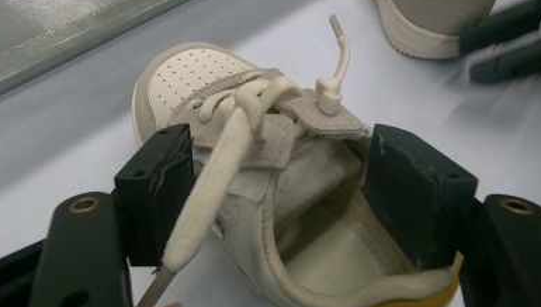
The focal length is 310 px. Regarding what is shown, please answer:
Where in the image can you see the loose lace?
(207,193)

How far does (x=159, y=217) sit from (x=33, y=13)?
0.217 meters

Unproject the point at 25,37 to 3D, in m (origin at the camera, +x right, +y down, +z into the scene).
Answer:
(-0.158, -0.075, 0.191)

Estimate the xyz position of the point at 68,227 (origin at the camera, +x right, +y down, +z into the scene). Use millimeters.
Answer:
(-42, 15, 62)

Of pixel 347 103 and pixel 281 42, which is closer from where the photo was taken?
pixel 347 103

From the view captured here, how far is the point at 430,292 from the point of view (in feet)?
0.216

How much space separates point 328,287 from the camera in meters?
0.133

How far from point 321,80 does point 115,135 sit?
0.125 metres

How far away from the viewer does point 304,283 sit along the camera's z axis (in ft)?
0.439

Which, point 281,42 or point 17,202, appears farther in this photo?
point 281,42

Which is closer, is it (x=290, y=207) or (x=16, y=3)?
(x=290, y=207)

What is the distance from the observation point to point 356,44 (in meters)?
0.218

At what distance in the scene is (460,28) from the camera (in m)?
0.197

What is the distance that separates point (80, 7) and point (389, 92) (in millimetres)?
221

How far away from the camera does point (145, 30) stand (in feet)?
0.680

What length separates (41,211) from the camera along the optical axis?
0.143 m

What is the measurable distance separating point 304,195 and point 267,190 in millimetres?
27

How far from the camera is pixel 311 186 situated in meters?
0.112
